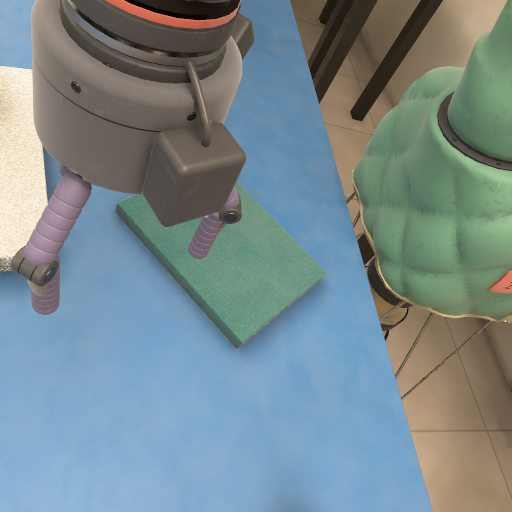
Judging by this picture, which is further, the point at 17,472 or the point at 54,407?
the point at 54,407

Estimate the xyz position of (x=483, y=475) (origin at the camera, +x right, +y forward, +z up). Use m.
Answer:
(0.728, 1.474, -0.702)

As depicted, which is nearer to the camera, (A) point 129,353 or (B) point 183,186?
(B) point 183,186

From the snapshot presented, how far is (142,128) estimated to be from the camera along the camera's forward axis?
0.172 m

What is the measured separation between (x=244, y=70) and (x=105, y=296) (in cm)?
57.9

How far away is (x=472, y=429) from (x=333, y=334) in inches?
48.62

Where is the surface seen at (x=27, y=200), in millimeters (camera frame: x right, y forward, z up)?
(-263, 531, 64)

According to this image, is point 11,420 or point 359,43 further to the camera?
point 359,43

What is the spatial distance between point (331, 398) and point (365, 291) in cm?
18.6

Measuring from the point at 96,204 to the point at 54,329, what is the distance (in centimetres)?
18.2

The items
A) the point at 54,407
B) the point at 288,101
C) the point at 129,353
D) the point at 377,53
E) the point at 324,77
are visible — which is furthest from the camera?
the point at 377,53

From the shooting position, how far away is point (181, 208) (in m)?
0.184

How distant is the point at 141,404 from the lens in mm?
476

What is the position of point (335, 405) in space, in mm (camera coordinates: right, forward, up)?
(96, 556, -180)

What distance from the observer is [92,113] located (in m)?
0.168

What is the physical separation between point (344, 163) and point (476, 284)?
5.306ft

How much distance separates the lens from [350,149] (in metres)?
2.265

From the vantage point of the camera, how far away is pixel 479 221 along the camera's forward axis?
57.2 centimetres

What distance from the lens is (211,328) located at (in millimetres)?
556

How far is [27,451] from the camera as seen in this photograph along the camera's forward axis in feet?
1.369

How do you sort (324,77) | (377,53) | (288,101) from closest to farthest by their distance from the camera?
1. (288,101)
2. (324,77)
3. (377,53)

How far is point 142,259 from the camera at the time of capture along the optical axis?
0.576 meters

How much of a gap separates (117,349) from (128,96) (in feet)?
1.275
